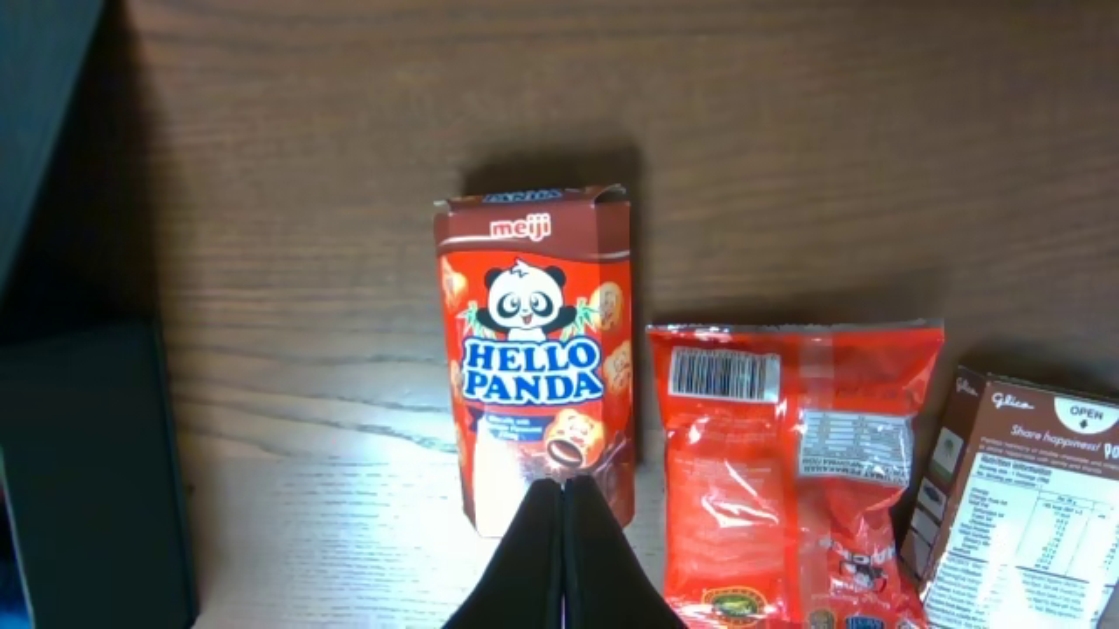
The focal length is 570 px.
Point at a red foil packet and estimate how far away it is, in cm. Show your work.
Position in the image: (796, 463)
Edge pixels: (665, 476), (910, 476)
Span in the image = 910 − 665 = 245 px
Actual span ≈ 9.5 cm
Distance from the camera = focal length × actual span ÷ span in the image = 570 × 9.5 ÷ 245 = 22.1 cm
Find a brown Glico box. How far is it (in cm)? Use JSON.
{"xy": [1032, 472], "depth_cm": 22.4}
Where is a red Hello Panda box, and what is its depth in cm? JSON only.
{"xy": [534, 350], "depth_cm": 22.6}
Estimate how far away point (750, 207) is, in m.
0.244
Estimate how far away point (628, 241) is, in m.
0.232
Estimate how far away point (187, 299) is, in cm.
28.9
